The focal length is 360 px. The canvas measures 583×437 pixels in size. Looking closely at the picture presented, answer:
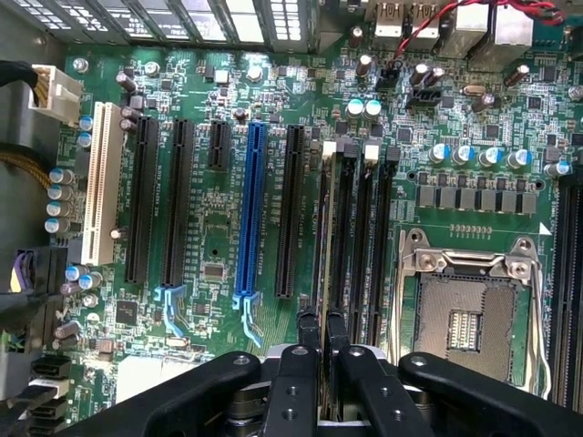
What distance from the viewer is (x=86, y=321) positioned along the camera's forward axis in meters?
0.200

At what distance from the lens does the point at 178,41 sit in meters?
0.194

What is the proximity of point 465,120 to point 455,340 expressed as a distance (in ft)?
0.381

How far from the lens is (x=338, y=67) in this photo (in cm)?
19.5

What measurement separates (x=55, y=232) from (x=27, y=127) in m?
0.058

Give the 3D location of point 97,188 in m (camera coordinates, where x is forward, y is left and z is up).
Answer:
(0.188, 0.102, 0.018)

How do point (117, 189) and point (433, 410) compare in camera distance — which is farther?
point (117, 189)

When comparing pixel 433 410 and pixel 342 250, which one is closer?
pixel 433 410

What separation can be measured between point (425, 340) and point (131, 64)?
0.726 ft

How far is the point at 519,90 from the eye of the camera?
18.9cm

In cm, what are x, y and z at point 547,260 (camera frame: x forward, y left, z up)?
(18.5, -13.4, -2.0)

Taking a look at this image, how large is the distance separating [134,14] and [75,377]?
196mm

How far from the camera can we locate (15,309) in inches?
5.54

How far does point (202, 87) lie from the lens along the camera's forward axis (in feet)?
0.652

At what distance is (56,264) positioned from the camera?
0.193 meters

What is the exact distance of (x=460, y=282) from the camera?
0.186 m

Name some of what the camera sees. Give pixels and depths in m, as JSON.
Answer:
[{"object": "ram", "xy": [327, 228], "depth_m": 0.186}, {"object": "empty processor socket", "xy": [465, 320], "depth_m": 0.186}]
